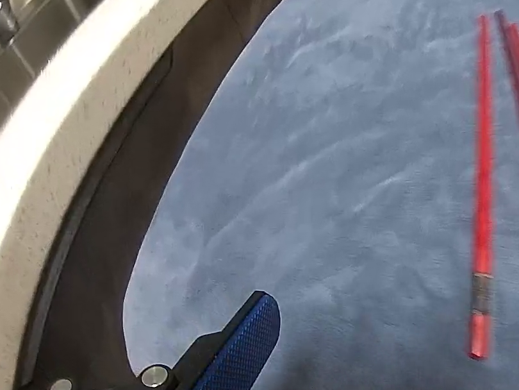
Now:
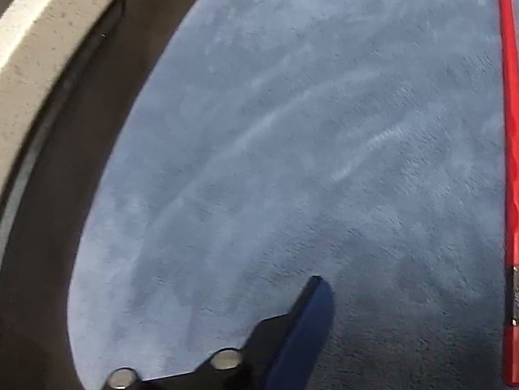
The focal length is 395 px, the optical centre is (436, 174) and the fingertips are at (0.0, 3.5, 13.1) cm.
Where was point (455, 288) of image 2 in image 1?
[436, 289]
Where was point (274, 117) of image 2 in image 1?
[307, 164]
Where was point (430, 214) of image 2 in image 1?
[421, 237]
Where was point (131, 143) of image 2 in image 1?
[188, 177]
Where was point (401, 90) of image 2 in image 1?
[403, 147]
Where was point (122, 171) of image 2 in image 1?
[180, 199]
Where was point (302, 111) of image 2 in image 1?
[329, 160]
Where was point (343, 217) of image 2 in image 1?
[358, 238]
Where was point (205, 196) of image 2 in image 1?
[252, 221]
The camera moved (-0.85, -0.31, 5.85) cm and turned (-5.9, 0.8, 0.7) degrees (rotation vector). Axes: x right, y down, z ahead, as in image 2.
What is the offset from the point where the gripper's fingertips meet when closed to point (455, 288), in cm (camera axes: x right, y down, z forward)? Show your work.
Same point in image 1: (436, 289)
Lens distortion: small
Corrected for the turn = (436, 289) rotated by (5.9, -0.8, -0.7) degrees = (432, 246)
Shift in y = 246 − 288 = -42 px
Pixels from centre = 246 − 174 = 72 px
Depth = (focal length × move down − pixels from centre × move ahead) ÷ shift = (395 × (-0.31) − 72 × 5.85) ÷ (-42) = (-122.45 − 421.2) ÷ (-42) = -543.65 ÷ (-42) = 12.9 cm
Right of the camera = (x − centre x) × depth ÷ focal length = (455 − 436) × 12.9 ÷ 395 = 0.6 cm
Down from the camera = (y − centre y) × depth ÷ focal length = (288 − 174) × 12.9 ÷ 395 = 3.7 cm
Offset = (right, down, depth) − fingertips = (0.6, 3.7, 12.9) − (0.0, 3.5, 13.1) = (0.6, 0.2, -0.2) cm
Would the fingertips close on that exact spot? yes
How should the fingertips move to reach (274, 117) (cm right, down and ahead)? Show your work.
Same point in image 1: (307, 164)
Lens distortion: too large to triangulate
Depth by eye ≈ 16.1 cm
Right of the camera ≈ -7.1 cm
Down from the camera ≈ -2.5 cm
Offset = (right, down, depth) − fingertips = (-7.1, -2.5, 16.1) − (0.0, 3.5, 13.1) = (-7.1, -6.0, 3.0) cm
Would the fingertips close on that exact spot? no
